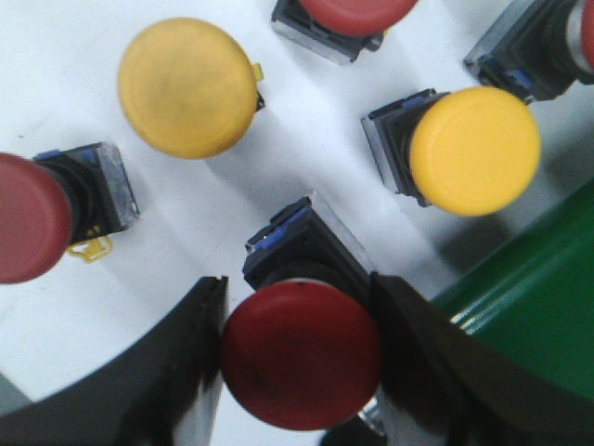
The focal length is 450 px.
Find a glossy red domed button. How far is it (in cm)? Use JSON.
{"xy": [302, 348], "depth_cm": 9.9}
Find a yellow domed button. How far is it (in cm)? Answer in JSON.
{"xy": [475, 146], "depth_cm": 13.3}
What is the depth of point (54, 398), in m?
0.066
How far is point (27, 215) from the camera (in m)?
0.127
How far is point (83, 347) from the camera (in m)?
0.214
